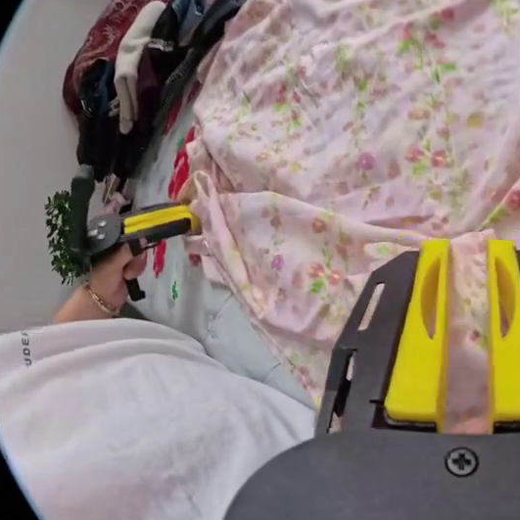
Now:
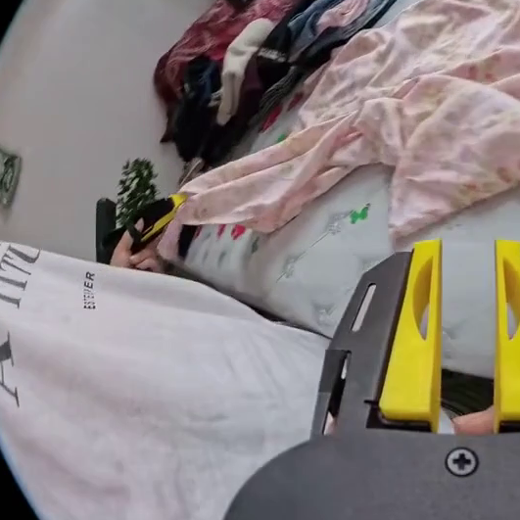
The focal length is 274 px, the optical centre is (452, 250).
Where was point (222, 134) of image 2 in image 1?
[130, 143]
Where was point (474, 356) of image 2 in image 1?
hidden
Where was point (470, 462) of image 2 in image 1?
on the gripper
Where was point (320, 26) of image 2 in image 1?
out of view
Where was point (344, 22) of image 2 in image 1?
out of view
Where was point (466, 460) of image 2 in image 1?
on the gripper
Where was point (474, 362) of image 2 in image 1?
hidden
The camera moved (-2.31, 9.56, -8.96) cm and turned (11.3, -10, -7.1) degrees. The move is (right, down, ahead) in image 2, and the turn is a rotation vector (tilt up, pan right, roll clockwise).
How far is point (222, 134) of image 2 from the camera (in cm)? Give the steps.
Same point in image 1: (130, 143)
Lens distortion: too large to triangulate
Estimated depth ≈ 83.9 cm
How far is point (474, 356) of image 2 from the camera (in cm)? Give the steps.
Same point in image 1: hidden, so can't triangulate
Estimated depth ≈ 24.6 cm
